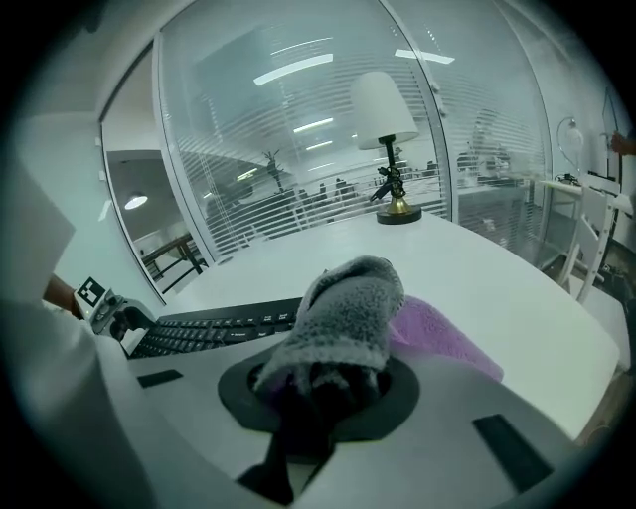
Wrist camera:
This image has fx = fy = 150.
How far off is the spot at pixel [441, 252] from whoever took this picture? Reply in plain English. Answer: Roughly 0.203 m.
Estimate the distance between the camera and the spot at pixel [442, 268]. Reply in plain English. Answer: It's roughly 0.171 m from the lens.
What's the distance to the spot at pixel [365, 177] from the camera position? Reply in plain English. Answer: Somewhere near 0.479 m.
